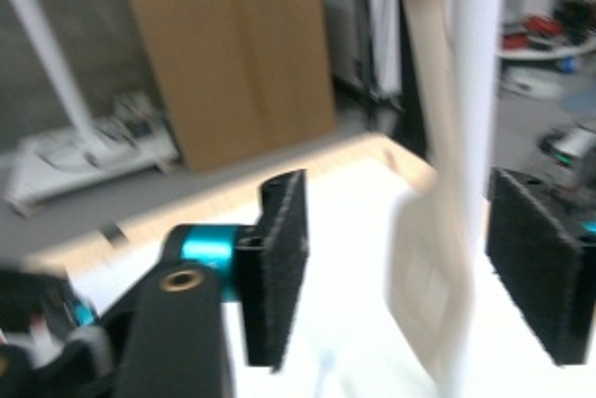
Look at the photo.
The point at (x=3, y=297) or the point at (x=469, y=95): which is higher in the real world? the point at (x=469, y=95)
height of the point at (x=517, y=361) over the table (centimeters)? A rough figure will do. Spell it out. zero centimetres
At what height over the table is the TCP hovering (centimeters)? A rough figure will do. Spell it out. twenty-five centimetres
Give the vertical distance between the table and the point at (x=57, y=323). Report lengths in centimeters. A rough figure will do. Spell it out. twelve centimetres
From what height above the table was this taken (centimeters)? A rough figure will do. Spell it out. thirty-one centimetres
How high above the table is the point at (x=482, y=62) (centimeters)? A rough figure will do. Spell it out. twenty-six centimetres
